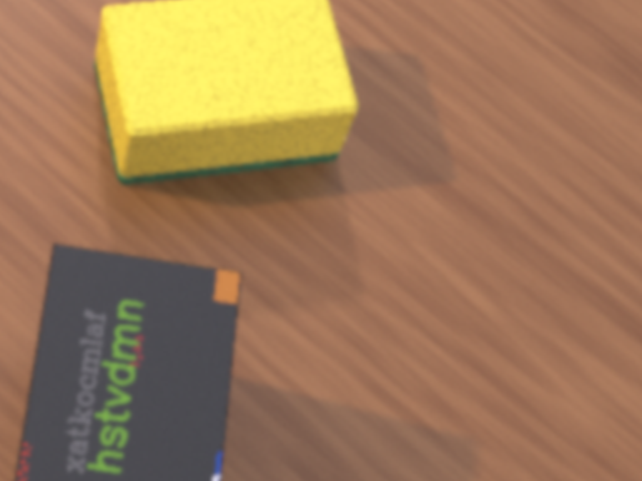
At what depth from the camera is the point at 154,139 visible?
663 millimetres

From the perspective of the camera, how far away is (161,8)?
68.2 centimetres

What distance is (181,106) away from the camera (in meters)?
0.664

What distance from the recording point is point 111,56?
0.671 metres

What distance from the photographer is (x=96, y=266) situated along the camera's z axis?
583 mm

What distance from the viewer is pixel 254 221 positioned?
27.35 inches

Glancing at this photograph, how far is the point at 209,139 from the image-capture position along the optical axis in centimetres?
67.2
